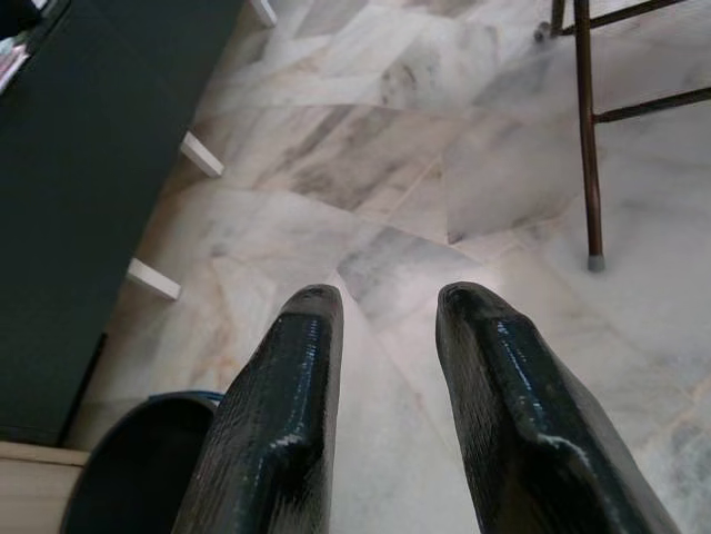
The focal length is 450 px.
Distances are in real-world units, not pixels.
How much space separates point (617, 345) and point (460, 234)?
33.9cm

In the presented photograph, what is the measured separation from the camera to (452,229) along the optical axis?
35.77 inches

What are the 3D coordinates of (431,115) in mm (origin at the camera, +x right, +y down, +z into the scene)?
(179, -360, 1076)

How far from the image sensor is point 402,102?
114.4cm

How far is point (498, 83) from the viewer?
103.1 cm

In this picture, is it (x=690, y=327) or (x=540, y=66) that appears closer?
(x=690, y=327)

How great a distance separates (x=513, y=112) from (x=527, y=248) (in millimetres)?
331

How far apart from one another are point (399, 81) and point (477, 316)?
1219mm

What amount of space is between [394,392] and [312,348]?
2.537 ft

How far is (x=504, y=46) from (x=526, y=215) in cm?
49.1

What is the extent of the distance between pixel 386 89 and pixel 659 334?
0.861 metres

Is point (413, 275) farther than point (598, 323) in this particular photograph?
Yes

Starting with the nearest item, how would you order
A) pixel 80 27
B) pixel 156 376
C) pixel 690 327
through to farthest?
pixel 690 327 < pixel 80 27 < pixel 156 376

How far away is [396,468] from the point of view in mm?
745

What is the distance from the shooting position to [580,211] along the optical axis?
0.824 metres

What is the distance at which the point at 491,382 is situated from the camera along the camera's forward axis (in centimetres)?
6.3

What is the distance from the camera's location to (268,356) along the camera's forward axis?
0.214ft

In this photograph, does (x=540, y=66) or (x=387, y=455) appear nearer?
(x=387, y=455)

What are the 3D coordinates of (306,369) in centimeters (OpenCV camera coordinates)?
(-0.7, 1.5, 6.2)

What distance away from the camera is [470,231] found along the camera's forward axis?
0.892 meters

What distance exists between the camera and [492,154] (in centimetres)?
94.8

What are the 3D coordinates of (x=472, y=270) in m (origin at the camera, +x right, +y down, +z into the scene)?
(0.220, 0.011, 0.855)

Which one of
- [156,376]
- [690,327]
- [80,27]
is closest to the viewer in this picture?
[690,327]
